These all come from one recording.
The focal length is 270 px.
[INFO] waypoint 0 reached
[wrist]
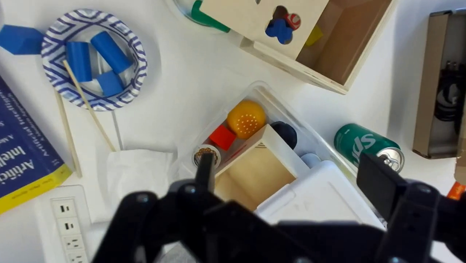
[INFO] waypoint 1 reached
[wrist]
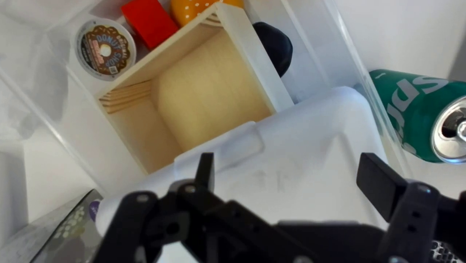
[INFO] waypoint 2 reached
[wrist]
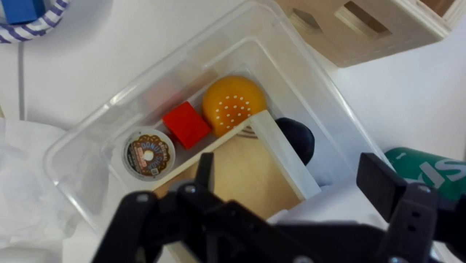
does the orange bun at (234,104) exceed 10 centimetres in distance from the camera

yep

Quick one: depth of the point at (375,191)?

roughly 13.8 centimetres

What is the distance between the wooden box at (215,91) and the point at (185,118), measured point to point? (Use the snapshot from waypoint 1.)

roughly 4.1 centimetres

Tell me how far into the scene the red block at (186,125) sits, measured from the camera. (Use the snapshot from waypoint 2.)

roughly 25.6 centimetres

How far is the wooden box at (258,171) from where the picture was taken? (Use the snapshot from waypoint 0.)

roughly 48.8 centimetres

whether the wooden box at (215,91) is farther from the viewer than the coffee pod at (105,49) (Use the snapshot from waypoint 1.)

yep

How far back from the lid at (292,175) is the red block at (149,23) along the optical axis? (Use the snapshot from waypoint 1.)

roughly 5.1 centimetres

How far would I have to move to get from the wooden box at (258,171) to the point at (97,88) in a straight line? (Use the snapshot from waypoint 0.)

roughly 31.1 centimetres

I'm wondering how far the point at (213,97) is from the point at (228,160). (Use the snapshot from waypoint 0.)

roughly 11.9 centimetres

